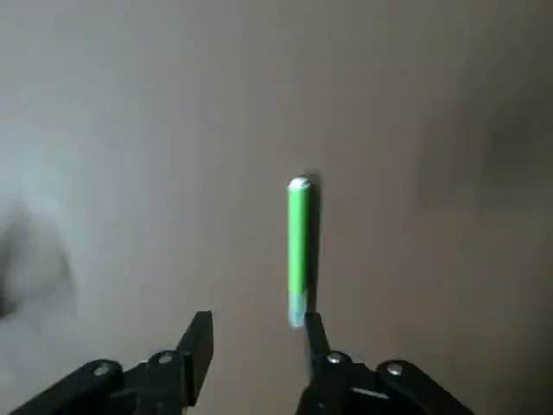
whats the distance gripper tips -> the green marker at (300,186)
A) 0.056 metres B) 0.123 metres C) 0.083 metres
B
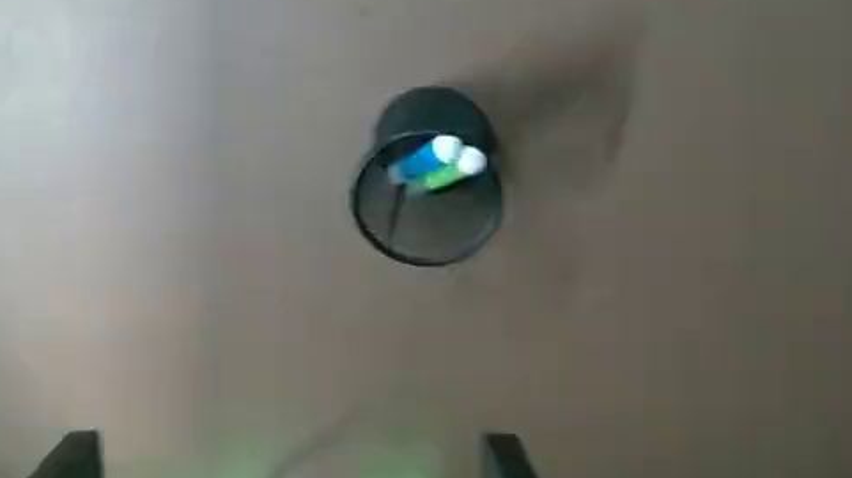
whats the distance gripper tips -> the blue marker at (415,165)
A) 0.537 metres B) 0.187 metres C) 0.317 metres
C
